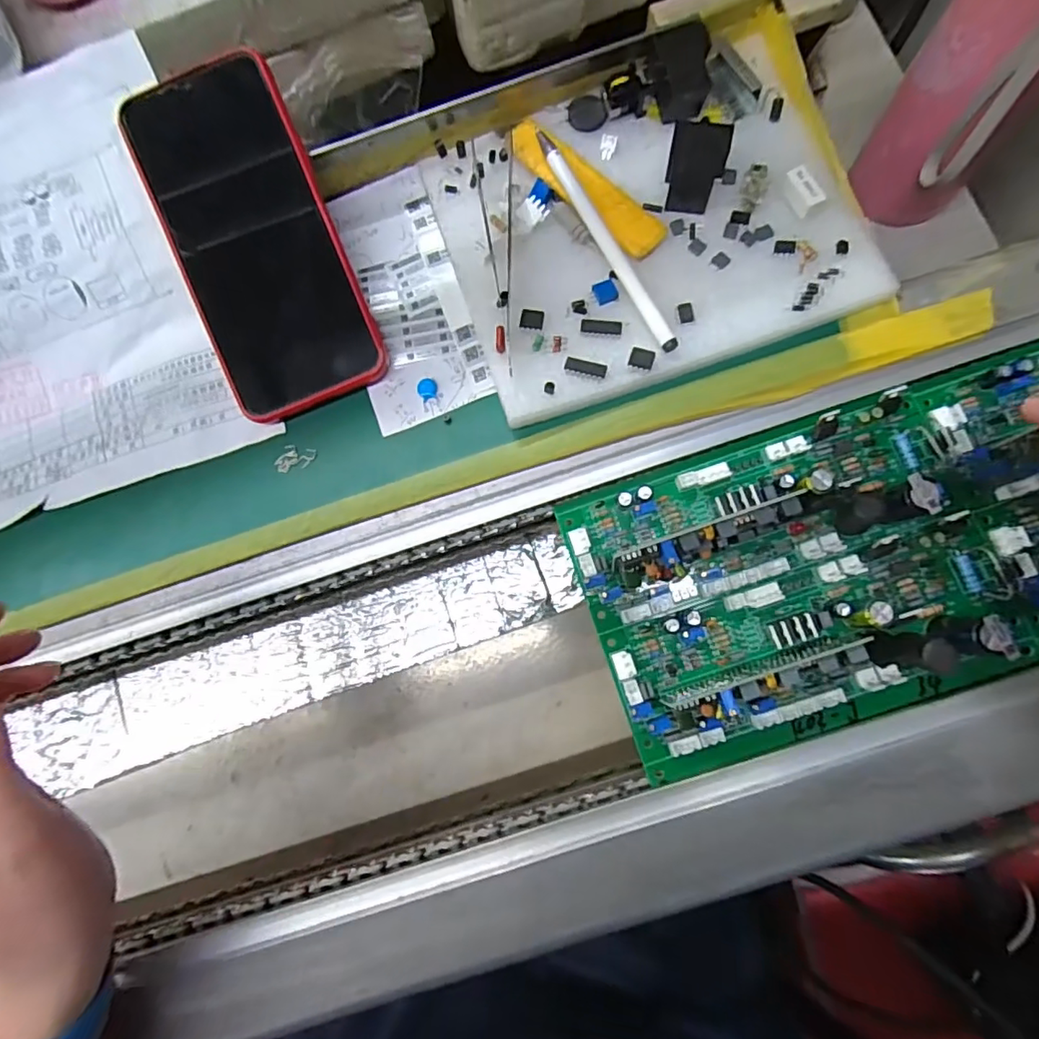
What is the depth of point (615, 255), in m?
0.26
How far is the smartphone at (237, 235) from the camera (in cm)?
27.1
